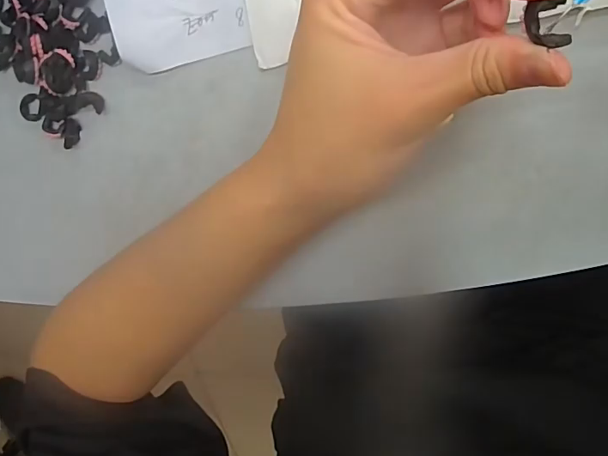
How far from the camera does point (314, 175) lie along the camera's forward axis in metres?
0.18

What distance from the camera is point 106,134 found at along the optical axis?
0.881 feet

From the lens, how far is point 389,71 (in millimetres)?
157

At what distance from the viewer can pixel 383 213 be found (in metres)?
0.25

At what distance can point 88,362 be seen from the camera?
254 mm

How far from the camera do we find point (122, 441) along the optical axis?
266mm
